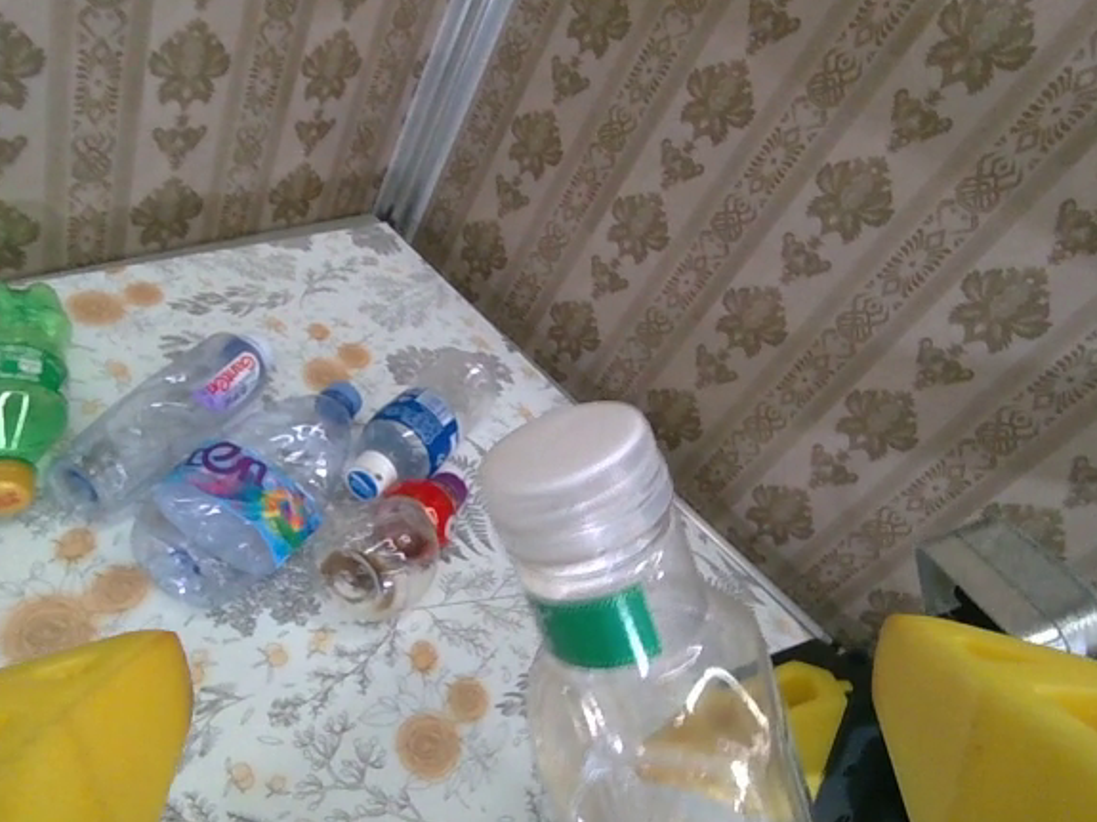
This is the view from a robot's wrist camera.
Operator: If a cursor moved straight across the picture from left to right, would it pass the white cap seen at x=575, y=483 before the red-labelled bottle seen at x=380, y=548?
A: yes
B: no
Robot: B
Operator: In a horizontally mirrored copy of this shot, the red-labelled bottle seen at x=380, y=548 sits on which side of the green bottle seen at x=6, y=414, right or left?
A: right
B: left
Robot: B
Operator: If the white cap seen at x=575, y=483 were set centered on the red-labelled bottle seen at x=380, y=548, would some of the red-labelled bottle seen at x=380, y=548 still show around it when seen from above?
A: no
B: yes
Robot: B
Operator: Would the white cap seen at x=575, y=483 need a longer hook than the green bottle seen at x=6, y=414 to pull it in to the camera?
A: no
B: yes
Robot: A
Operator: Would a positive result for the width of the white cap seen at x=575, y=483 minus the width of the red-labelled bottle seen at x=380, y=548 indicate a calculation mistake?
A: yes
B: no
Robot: A
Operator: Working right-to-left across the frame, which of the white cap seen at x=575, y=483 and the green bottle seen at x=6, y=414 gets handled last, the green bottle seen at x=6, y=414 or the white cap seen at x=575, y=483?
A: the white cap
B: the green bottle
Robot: B
